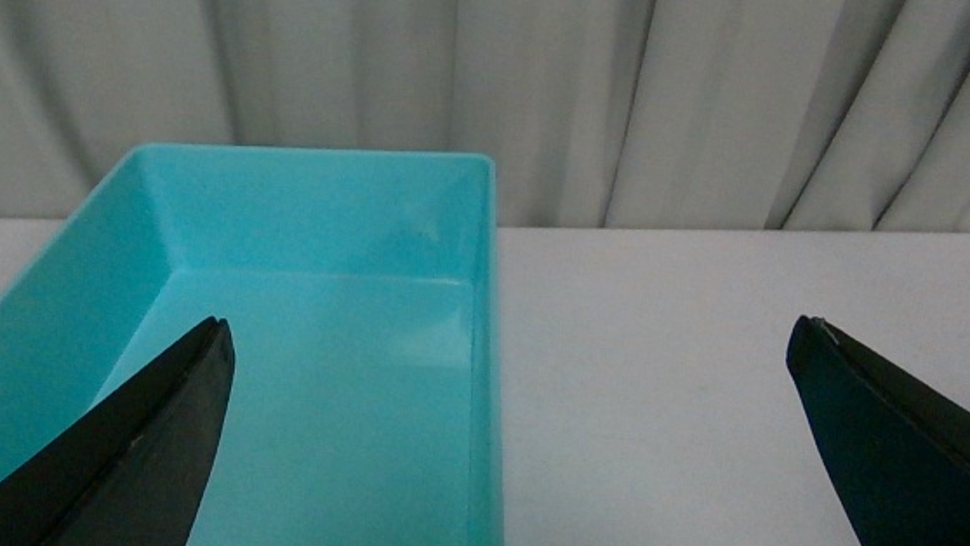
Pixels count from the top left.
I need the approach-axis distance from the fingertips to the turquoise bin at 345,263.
About 32.3 cm
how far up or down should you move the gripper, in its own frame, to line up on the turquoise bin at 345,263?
Down: 23.3 cm
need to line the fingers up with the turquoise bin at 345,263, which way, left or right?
Left
